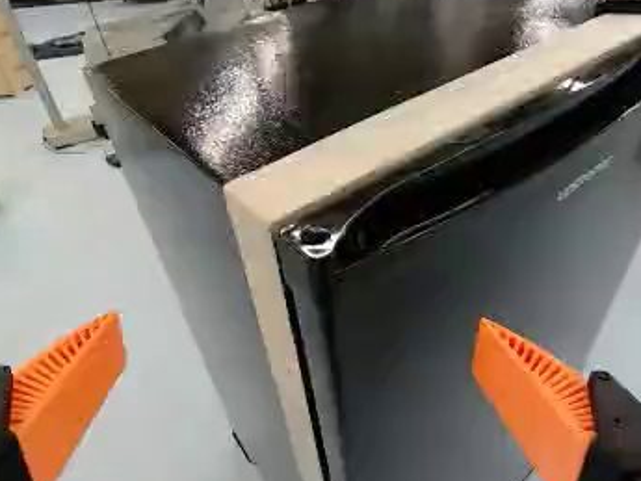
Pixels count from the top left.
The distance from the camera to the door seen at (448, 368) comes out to 35.0 cm.
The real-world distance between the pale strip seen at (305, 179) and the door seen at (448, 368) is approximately 20.3 cm.
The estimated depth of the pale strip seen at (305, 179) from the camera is 24.1 cm.
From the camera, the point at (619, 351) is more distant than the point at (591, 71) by 74.0 cm.
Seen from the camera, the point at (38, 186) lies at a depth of 200.3 cm.
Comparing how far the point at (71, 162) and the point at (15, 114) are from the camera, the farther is the point at (15, 114).
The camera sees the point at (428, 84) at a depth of 32.3 cm.
